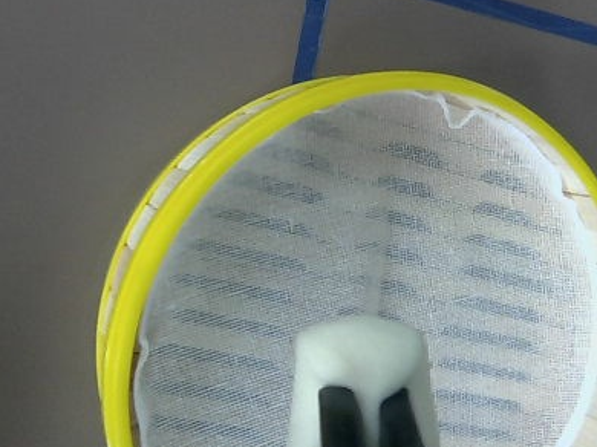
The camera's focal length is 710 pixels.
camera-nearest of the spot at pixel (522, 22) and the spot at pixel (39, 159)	The spot at pixel (39, 159).
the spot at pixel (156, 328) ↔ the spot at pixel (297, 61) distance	127 mm.
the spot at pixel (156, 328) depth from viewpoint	274 mm.
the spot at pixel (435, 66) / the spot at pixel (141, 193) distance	148 mm.
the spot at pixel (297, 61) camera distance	307 mm.
